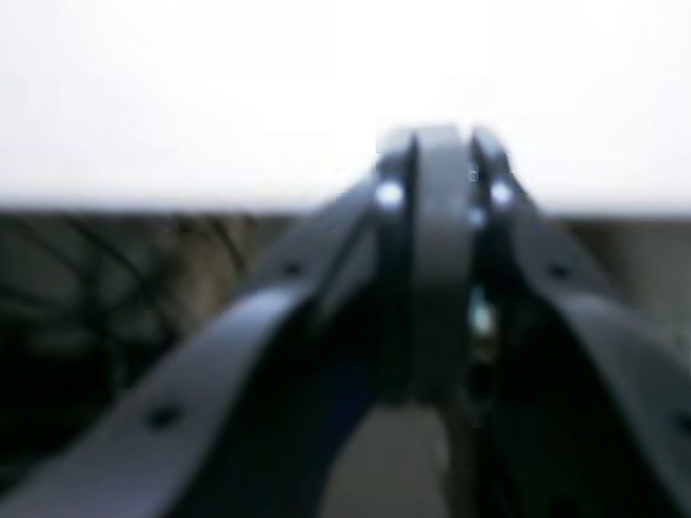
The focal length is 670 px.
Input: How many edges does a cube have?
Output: A cube has 12 edges.
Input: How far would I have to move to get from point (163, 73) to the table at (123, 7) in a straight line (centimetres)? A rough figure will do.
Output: 2 centimetres
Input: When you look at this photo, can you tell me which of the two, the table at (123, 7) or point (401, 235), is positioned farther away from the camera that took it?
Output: the table at (123, 7)
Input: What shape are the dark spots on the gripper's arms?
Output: Round or oval
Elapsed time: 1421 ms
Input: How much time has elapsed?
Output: 1421 ms
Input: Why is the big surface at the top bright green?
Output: It isn't green; the big surface at the top is white.
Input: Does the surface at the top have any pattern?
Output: No, it looks plain, with no visible pattern.
